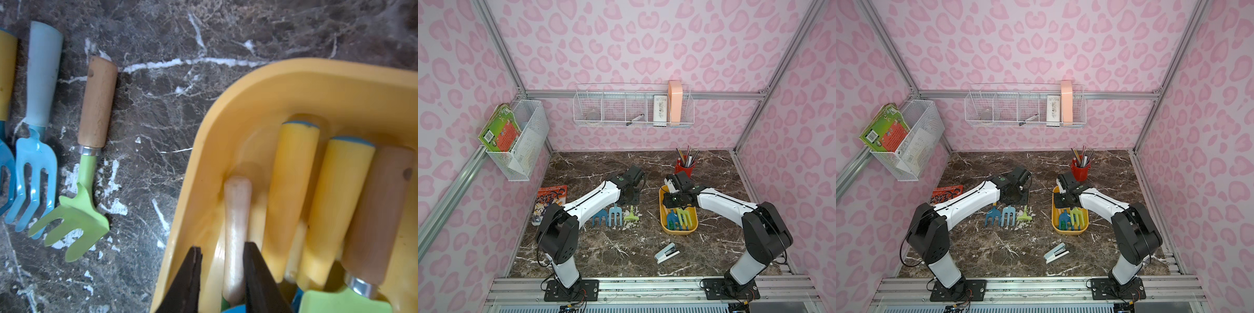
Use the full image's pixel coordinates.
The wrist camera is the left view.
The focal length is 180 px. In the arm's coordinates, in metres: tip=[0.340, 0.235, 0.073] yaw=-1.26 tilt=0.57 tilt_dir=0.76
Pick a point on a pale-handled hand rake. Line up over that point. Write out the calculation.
Pale-handled hand rake: at (237, 211)
Going straight down, the gripper lands at: (238, 231)
Error right in the image ≈ -0.001 m
Error up in the image ≈ 0.014 m
Image right, in the arm's axes = (cos(yaw), sin(yaw)) = (cos(-1.26), sin(-1.26)) = (0.306, -0.952)
Image up, in the arm's axes = (-sin(yaw), cos(yaw)) = (0.952, 0.306)
Move = error right × image right + error up × image up = -0.001 × (0.306, -0.952) + 0.014 × (0.952, 0.306) = (0.013, 0.005) m
Target = tip + move = (0.340, 0.235) + (0.013, 0.005) = (0.353, 0.240) m
Length of the move = √(0.013² + 0.005²) = 0.014 m
Lined up already (within 0.02 m)? 0.014 < 0.02, so yes
